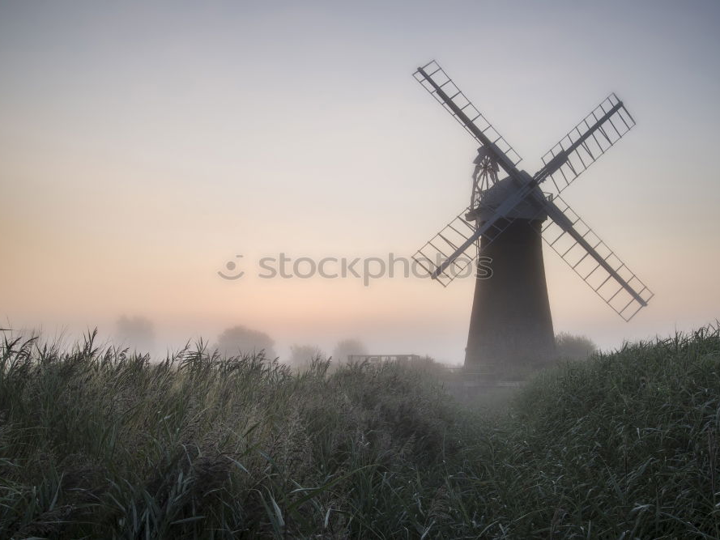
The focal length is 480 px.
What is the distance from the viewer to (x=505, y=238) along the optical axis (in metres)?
19.3

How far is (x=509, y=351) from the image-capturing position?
1870 cm

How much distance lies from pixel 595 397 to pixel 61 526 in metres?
6.61

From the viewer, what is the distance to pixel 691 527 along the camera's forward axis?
3.57 meters

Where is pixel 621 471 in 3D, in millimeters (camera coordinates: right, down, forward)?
(2484, 1916, 4598)

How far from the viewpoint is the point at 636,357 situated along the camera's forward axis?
23.7ft

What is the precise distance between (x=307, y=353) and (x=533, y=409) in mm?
32636

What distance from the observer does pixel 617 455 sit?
4.94 metres

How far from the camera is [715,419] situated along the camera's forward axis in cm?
441

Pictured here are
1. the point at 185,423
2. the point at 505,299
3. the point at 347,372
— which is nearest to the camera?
the point at 185,423

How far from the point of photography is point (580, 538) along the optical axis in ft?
12.4

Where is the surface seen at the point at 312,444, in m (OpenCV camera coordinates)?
(-0.46, 1.67, 4.60)

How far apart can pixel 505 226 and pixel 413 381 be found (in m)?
10.7

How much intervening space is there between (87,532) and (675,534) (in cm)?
405

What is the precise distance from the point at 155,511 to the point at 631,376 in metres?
6.17

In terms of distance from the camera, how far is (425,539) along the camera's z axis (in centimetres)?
392

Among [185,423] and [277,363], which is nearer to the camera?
[185,423]

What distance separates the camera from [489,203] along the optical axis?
19.1 meters

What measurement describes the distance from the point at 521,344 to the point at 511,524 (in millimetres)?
15505

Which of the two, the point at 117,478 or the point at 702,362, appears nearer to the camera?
the point at 117,478

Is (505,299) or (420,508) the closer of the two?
(420,508)

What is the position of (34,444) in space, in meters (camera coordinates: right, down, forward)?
(-2.36, 1.26, 3.47)

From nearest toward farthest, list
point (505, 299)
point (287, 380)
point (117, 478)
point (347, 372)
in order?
1. point (117, 478)
2. point (287, 380)
3. point (347, 372)
4. point (505, 299)
